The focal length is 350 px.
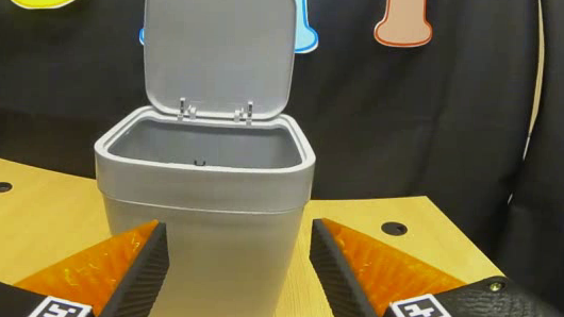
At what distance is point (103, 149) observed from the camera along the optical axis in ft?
0.866

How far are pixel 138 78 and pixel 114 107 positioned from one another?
95 millimetres

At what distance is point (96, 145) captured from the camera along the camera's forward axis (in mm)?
265

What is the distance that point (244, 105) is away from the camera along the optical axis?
43.8 cm

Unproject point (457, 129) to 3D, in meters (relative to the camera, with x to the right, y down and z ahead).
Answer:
(0.418, -0.056, 0.736)

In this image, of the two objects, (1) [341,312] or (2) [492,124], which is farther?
(2) [492,124]

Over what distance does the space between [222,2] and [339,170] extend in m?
0.528

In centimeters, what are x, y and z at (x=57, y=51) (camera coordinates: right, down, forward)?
(-47.8, -23.6, 57.5)

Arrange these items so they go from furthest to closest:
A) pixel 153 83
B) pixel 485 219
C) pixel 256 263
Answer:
1. pixel 485 219
2. pixel 153 83
3. pixel 256 263

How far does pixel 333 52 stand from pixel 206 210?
1.637 ft

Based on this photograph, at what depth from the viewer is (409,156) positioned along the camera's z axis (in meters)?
0.789

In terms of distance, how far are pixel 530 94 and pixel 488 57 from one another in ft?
0.532

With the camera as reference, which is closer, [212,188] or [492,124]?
[212,188]

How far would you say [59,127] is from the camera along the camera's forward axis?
2.149ft

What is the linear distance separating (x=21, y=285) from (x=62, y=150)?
74.1 cm

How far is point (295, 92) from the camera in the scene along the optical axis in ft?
2.199

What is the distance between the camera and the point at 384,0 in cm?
60.3

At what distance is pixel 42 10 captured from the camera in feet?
1.727

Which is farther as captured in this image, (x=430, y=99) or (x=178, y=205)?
(x=430, y=99)

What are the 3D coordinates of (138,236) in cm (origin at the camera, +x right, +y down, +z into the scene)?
(-6.0, 4.2, 13.7)

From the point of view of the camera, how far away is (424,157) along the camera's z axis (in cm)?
79.6

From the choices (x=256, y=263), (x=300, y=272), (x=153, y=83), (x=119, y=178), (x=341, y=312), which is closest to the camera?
(x=341, y=312)

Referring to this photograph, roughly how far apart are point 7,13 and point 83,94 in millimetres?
300
